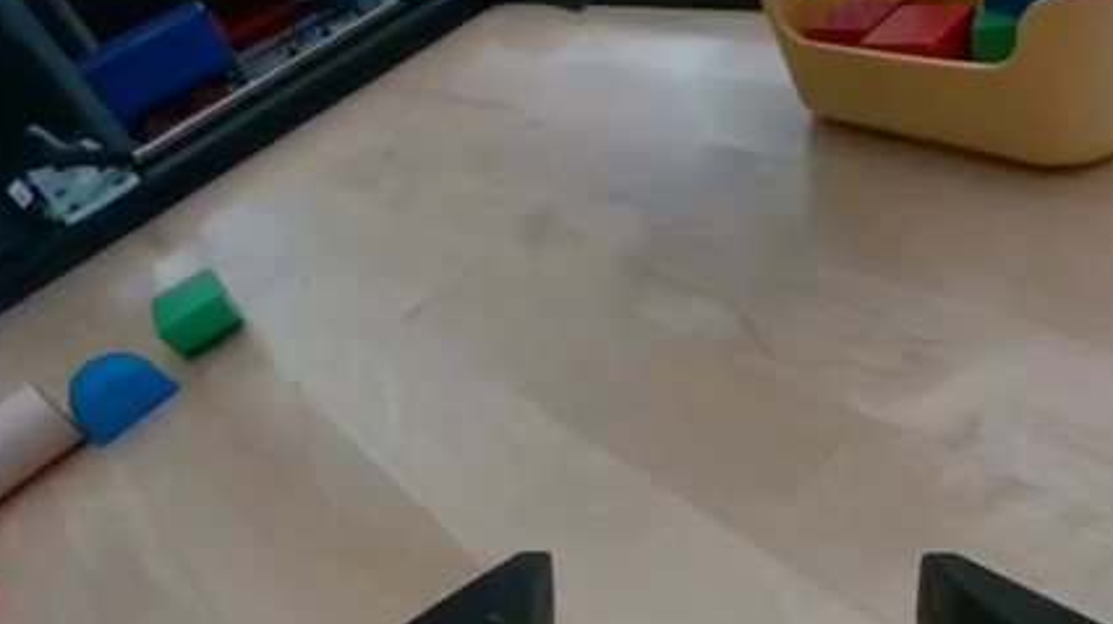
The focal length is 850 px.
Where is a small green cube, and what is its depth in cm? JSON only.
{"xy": [194, 317], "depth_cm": 36.2}
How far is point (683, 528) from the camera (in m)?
0.212
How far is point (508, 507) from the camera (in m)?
0.239
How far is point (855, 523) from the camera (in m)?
0.196
